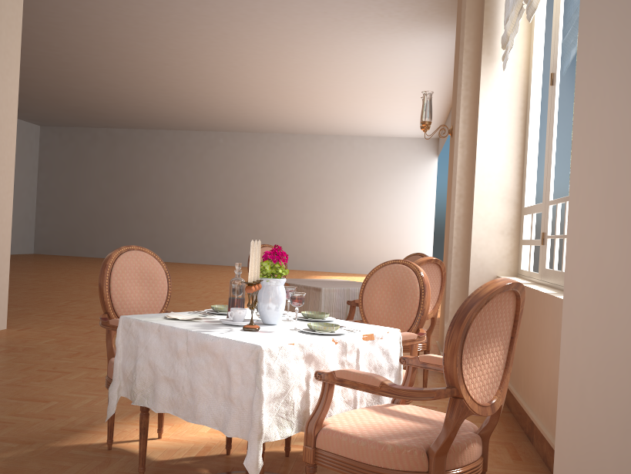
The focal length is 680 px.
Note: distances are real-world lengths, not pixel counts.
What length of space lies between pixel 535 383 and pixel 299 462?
4.44 feet

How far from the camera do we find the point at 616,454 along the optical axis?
1212 millimetres

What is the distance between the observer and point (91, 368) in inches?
189

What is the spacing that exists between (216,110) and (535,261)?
13332mm

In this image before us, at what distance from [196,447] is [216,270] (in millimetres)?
14722

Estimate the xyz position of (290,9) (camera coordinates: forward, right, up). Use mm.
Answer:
(9054, -328, 3010)

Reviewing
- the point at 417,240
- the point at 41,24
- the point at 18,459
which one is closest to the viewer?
the point at 18,459

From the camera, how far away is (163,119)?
18.7 m

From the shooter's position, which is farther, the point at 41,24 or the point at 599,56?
the point at 41,24

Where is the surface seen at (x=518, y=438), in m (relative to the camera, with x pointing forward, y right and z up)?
(3.70, 1.09, -1.08)

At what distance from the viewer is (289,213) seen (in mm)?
20146

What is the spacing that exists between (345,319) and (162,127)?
653 inches

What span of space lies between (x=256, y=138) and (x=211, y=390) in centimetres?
1841

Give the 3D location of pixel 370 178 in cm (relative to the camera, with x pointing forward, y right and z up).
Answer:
(1986, 160, 170)

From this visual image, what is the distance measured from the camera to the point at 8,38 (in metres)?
6.09

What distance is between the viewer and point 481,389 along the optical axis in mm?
2035

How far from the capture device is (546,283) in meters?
4.16

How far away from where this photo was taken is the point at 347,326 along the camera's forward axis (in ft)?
8.75

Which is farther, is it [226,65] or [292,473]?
[226,65]

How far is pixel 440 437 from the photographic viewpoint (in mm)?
1967

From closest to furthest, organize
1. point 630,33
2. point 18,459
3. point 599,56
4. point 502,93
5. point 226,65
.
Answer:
1. point 630,33
2. point 599,56
3. point 18,459
4. point 502,93
5. point 226,65

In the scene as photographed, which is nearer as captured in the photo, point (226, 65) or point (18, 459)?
point (18, 459)

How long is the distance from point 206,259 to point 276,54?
10.2 meters
